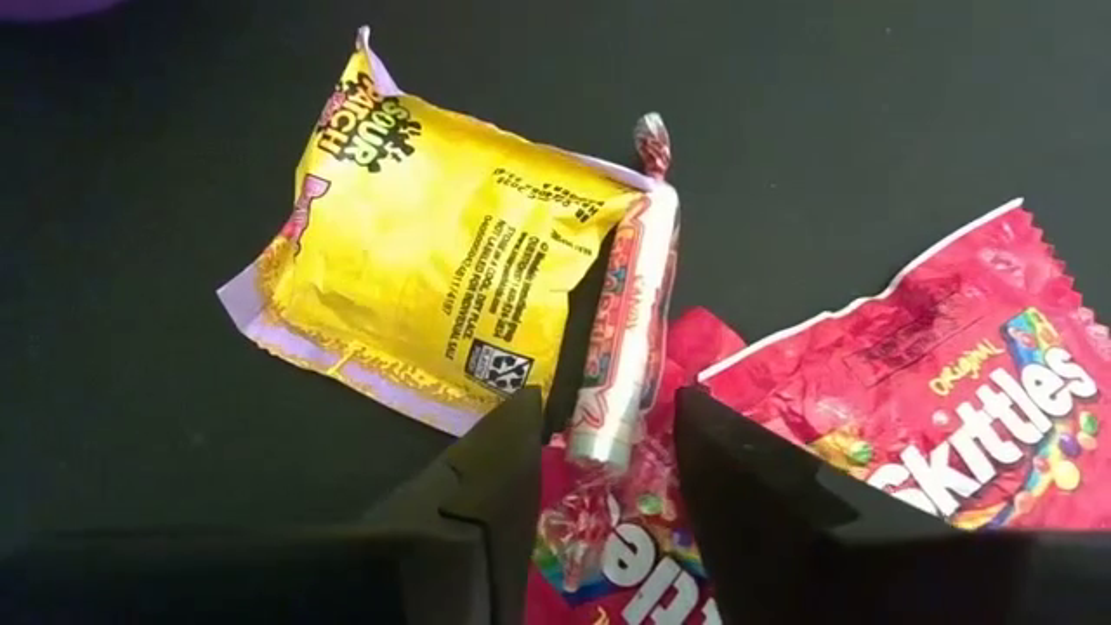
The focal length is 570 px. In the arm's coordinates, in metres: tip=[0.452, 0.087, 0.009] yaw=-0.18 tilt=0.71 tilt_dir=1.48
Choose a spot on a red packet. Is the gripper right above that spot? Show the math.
Red packet: at (934, 384)
Where the gripper would land: (616, 410)
Offset right in the picture: about 0.061 m
Offset up in the picture: about 0.004 m
Picture right, in the arm's axes = (cos(yaw), sin(yaw)) = (cos(-0.18), sin(-0.18)) = (0.984, -0.179)
Picture up, in the arm's axes = (-sin(yaw), cos(yaw)) = (0.179, 0.984)
Move = offset right * picture right + offset up * picture up = 0.061 * (0.984, -0.179) + 0.004 * (0.179, 0.984) = (0.061, -0.007) m
New position = tip + move = (0.452, 0.087) + (0.061, -0.007) = (0.513, 0.080) m
Length of the move = sqrt(0.061^2 + (-0.007)^2) = 0.061 m
Lined up (within 0.02 m)? 0.061 >= 0.02, so no
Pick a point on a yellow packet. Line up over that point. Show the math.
Yellow packet: at (419, 269)
Where the gripper would land: (616, 410)
Offset right in the picture: about -0.040 m
Offset up in the picture: about 0.027 m
Picture right, in the arm's axes = (cos(yaw), sin(yaw)) = (cos(-0.18), sin(-0.18)) = (0.984, -0.179)
Picture up, in the arm's axes = (-sin(yaw), cos(yaw)) = (0.179, 0.984)
Move = offset right * picture right + offset up * picture up = -0.040 * (0.984, -0.179) + 0.027 * (0.179, 0.984) = (-0.035, 0.034) m
New position = tip + move = (0.452, 0.087) + (-0.035, 0.034) = (0.417, 0.121) m
Length of the move = sqrt((-0.035)^2 + 0.034^2) = 0.049 m
Lined up already (within 0.02 m)? 0.049 >= 0.02, so no
